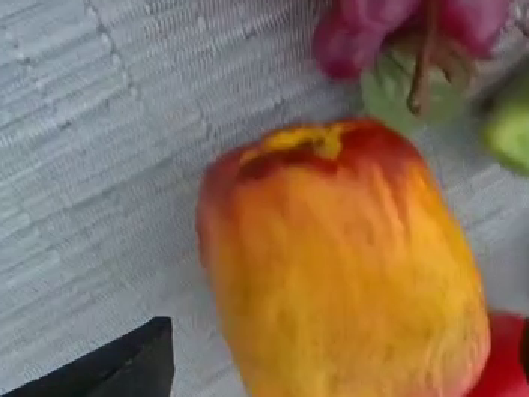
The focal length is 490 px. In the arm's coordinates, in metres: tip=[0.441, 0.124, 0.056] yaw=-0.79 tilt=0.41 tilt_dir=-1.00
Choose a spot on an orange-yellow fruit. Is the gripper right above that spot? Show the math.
Orange-yellow fruit: pixel (340, 280)
Spot straight below the gripper: (357, 335)
Offset right in the picture ~ -0.003 m
Offset up in the picture ~ 0.013 m
Picture right, in the arm's axes = (cos(yaw), sin(yaw)) = (cos(-0.79), sin(-0.79)) = (0.704, -0.710)
Picture up, in the arm's axes = (-sin(yaw), cos(yaw)) = (0.710, 0.704)
Move = offset right * picture right + offset up * picture up = -0.003 * (0.704, -0.710) + 0.013 * (0.710, 0.704) = (0.007, 0.011) m
Goal = tip + move = (0.441, 0.124) + (0.007, 0.011) = (0.448, 0.135) m
Length of the move = sqrt(0.007**2 + 0.011**2) = 0.013 m
Lined up (within 0.02 m)? 0.013 < 0.02, so yes
